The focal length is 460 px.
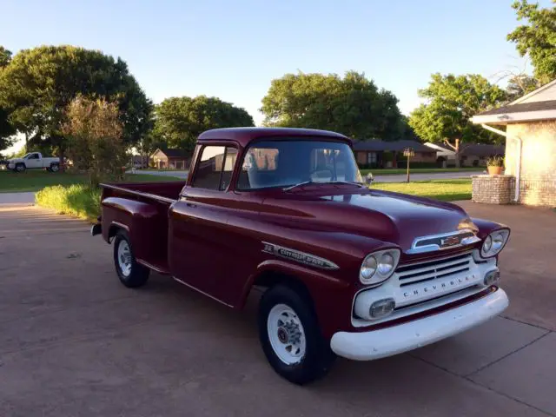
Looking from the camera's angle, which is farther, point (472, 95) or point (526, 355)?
point (472, 95)

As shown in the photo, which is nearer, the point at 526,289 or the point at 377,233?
the point at 377,233

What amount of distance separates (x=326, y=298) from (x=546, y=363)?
218 cm

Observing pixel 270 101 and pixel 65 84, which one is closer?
pixel 65 84

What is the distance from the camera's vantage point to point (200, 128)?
233ft

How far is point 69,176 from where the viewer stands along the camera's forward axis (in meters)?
35.8

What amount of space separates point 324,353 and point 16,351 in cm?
279

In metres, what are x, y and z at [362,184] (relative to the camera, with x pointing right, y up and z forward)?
(0.86, 0.24, 4.68)

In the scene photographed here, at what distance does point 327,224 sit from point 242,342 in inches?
62.0

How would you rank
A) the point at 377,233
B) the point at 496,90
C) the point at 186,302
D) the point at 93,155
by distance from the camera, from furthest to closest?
the point at 496,90
the point at 93,155
the point at 186,302
the point at 377,233

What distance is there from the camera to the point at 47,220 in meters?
12.2

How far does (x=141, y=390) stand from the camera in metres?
3.41

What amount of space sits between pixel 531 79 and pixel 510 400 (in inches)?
1223

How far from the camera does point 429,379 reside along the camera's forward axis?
3.61 metres

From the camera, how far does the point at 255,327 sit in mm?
4668

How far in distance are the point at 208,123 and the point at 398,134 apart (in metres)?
29.2

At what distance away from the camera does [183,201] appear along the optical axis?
15.6 ft

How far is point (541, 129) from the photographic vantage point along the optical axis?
13.5m

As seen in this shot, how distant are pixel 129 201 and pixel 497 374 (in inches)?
173

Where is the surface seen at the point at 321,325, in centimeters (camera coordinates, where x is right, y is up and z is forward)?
(30, -81, 316)

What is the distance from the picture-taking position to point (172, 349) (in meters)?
4.14

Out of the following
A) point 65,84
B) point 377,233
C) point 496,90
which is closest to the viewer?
point 377,233

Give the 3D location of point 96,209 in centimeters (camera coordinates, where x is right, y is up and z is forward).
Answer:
(-458, -3, 1161)
